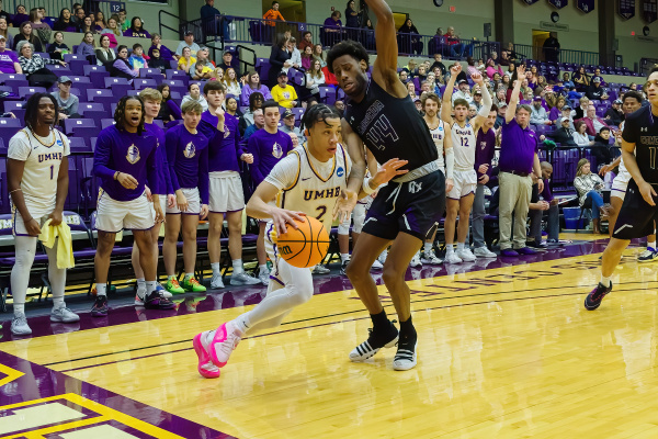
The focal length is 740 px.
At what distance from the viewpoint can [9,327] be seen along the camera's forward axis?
20.2 feet

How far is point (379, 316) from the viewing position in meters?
4.73

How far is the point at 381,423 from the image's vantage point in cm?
345

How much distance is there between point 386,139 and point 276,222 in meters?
1.03

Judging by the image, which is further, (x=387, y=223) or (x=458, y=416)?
(x=387, y=223)

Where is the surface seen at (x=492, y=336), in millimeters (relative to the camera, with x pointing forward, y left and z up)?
(5328, -1185, -844)

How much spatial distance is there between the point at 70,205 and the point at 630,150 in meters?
6.16

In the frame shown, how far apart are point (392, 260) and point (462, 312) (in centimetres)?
206

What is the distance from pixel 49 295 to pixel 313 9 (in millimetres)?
17667

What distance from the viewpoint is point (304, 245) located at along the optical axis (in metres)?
3.91

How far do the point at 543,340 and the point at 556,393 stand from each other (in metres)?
1.33

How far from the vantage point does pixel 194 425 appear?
3482mm

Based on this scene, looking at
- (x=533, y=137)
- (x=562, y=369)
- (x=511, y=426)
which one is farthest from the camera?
(x=533, y=137)

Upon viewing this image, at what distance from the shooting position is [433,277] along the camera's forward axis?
848 cm

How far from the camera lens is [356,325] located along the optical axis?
19.4ft

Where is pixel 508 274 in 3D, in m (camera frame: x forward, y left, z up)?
(8.51, -2.07, -0.64)

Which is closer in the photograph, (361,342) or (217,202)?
(361,342)

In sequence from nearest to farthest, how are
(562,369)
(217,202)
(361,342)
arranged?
(562,369)
(361,342)
(217,202)

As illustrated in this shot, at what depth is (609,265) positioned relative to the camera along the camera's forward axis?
6.14m

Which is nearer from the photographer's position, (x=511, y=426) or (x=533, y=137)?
(x=511, y=426)

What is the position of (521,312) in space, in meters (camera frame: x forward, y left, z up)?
(6.23, -1.63, -0.78)

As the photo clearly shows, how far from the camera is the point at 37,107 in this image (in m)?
6.01

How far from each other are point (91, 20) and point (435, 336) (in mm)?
11942
